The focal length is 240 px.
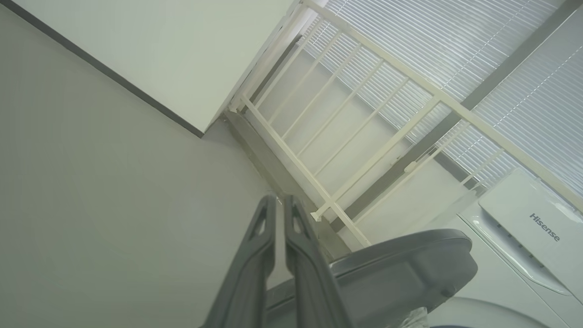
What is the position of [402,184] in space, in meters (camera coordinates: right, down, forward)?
(0.622, 0.115, 1.350)

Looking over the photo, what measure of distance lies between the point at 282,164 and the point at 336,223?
0.53 metres

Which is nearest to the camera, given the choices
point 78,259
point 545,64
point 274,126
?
point 78,259

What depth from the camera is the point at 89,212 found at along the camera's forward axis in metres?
0.74

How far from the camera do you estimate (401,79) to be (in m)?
1.37

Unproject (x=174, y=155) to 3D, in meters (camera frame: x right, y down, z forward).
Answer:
(-0.621, -0.044, 1.268)

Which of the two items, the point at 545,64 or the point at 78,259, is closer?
the point at 78,259

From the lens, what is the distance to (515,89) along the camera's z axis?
3.667 feet

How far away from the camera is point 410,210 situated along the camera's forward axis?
1.33 metres

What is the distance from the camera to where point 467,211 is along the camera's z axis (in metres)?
0.45

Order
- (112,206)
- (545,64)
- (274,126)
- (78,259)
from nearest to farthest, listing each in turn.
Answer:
(78,259), (112,206), (545,64), (274,126)

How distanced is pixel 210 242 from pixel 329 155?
2.884 ft

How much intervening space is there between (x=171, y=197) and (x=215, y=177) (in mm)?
357

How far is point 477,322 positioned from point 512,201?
0.23 meters

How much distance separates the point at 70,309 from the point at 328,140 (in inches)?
53.45

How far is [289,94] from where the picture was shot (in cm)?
168.4

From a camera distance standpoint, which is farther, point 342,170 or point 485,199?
point 342,170

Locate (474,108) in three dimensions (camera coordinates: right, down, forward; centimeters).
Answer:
(89.9, -27.4, 118.5)

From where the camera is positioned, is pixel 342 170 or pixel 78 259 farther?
pixel 342 170

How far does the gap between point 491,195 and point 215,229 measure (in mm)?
975

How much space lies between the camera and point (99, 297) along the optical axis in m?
0.58

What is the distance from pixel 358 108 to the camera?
1.48 meters

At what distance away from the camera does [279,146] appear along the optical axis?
168.2cm
